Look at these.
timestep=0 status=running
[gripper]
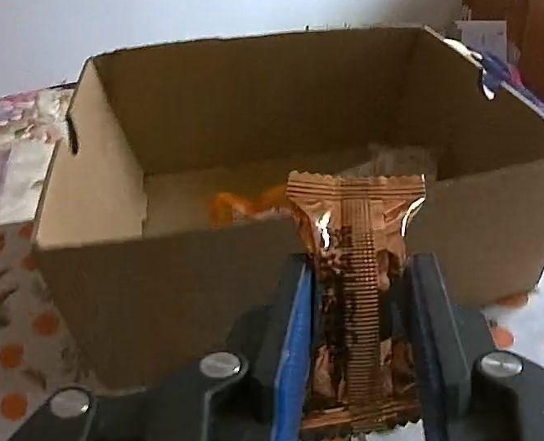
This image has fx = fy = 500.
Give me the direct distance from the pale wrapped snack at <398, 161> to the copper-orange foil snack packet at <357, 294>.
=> about 0.290 metres
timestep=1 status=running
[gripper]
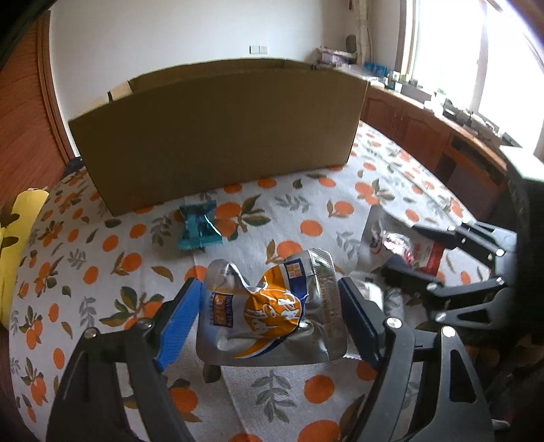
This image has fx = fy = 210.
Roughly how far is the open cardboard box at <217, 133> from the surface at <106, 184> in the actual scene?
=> about 0.121 metres
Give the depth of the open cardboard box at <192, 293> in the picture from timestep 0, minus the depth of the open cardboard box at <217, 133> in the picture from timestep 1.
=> 0.073 metres
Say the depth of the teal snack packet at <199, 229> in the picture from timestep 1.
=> about 0.161 metres
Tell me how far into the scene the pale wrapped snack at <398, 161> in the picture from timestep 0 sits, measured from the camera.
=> about 0.388 metres
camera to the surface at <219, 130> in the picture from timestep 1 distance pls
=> about 0.168 metres
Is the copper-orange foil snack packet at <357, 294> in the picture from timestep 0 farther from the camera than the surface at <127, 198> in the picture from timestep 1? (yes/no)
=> no
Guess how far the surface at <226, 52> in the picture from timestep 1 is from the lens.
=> about 1.326 metres
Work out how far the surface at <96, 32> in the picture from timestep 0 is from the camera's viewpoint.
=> about 1.828 metres
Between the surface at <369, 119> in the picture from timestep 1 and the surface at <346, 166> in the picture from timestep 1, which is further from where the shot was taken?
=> the surface at <369, 119> in the picture from timestep 1
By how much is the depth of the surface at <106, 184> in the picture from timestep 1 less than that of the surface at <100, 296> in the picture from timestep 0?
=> 0.079 metres
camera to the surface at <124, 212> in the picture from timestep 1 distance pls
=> about 0.188 metres
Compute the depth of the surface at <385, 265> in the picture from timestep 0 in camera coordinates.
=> about 0.118 metres
